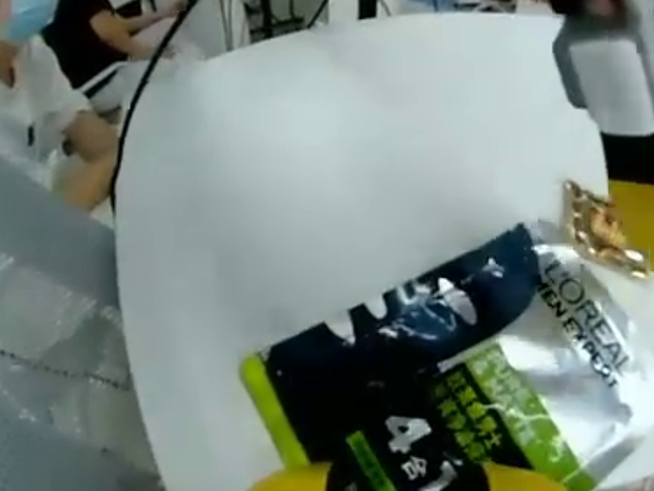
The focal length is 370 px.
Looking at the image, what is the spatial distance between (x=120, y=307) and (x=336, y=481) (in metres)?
0.142

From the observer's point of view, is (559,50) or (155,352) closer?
(559,50)

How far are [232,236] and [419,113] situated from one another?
0.155 meters

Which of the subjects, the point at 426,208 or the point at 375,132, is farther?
the point at 375,132

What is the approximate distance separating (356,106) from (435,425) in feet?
0.725

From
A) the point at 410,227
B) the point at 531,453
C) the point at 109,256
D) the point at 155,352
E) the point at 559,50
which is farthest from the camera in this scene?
the point at 109,256

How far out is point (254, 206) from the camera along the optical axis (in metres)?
0.203

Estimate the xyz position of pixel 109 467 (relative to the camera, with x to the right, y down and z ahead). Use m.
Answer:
(-0.107, 0.091, 0.125)

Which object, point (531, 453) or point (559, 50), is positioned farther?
point (531, 453)

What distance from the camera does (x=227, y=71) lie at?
336mm

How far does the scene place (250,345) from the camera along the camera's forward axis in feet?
0.494

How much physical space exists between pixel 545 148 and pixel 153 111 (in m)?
0.330

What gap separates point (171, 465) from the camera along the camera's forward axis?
12.1 cm

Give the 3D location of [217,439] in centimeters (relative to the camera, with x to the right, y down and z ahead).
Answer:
(-4.7, 7.2, 12.7)

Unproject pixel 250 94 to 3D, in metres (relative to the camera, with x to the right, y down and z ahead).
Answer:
(-0.069, -0.129, 0.293)

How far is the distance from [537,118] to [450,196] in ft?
0.422

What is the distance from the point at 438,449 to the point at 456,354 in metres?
0.039

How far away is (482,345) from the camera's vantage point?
13.4 cm

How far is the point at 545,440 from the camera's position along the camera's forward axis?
0.106m

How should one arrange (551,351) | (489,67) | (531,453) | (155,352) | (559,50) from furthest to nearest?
(489,67)
(155,352)
(551,351)
(531,453)
(559,50)

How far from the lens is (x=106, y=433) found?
0.136 m

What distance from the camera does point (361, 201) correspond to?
7.71 inches

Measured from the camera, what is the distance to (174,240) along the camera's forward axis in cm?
19.6
